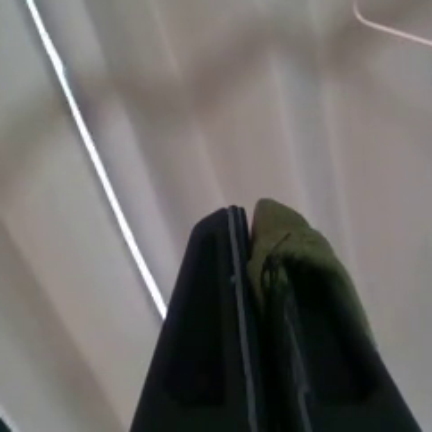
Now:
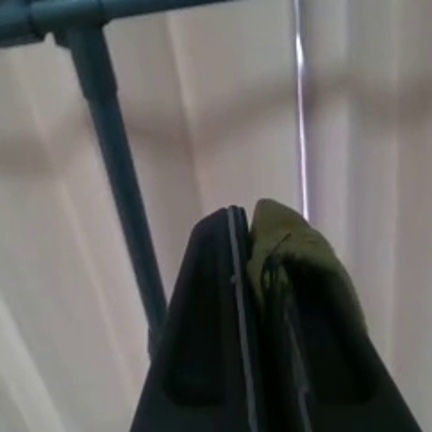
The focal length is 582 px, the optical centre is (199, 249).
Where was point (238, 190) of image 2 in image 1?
[47, 222]
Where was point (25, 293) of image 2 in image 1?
out of view
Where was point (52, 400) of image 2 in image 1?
out of view
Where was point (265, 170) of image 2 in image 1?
[67, 195]
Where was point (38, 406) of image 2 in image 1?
out of view
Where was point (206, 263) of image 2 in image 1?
on the gripper
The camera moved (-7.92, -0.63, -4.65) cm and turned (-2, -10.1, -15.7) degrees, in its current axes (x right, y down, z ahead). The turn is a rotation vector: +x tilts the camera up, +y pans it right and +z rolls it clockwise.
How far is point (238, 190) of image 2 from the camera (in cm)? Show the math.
Same point in image 1: (47, 222)
Lens distortion: small
Corrected for the turn = (47, 222) rotated by (2, 10.1, 15.7) degrees = (167, 177)
Shift in x = 167 - 238 = -71 px
Pixels from centre = 167 - 199 = -32 px
Depth = (focal length * move right - pixels from centre * move ahead) / shift = (582 * (-7.92) - (-32) * (-4.65)) / (-71) = (-4609.44 - 148.8) / (-71) = -4758.24 / (-71) = 67.0 cm
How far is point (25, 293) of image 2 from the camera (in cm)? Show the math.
Same point in image 1: out of view, so can't triangulate
Depth by eye: about 74.6 cm
